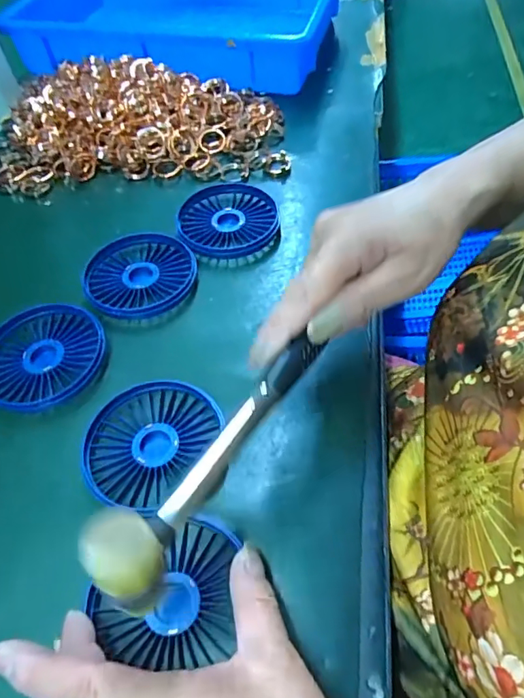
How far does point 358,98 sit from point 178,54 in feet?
0.649

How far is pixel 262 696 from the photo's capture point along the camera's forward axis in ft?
0.649

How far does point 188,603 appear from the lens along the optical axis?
0.252 meters

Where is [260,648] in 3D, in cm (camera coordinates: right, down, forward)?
(-0.1, 13.1, 21.4)

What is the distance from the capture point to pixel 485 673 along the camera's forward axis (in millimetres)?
180

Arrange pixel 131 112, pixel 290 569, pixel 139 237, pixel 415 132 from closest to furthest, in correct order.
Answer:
pixel 290 569 → pixel 139 237 → pixel 131 112 → pixel 415 132

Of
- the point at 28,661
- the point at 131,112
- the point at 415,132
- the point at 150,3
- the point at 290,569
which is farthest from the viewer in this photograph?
the point at 415,132

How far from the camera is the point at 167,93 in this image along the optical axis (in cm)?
48.6

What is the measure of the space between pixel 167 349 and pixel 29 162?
27.2cm

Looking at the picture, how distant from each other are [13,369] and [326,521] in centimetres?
23.7

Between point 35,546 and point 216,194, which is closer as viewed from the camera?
point 35,546

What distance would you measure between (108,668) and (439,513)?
153 millimetres

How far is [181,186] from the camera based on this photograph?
0.460 metres

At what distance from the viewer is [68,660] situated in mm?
195

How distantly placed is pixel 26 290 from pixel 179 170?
0.581 feet

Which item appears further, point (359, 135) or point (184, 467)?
point (359, 135)

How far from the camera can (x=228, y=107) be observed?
50.5 centimetres

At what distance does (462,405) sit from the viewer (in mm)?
229

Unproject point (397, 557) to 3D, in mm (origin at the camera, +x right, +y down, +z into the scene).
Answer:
(80, 123, 288)

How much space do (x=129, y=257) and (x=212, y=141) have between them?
15.5 cm

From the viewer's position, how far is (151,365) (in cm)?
34.3

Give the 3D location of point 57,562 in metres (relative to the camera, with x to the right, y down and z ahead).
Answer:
(-0.114, 0.119, 0.272)

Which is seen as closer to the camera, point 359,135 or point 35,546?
point 35,546
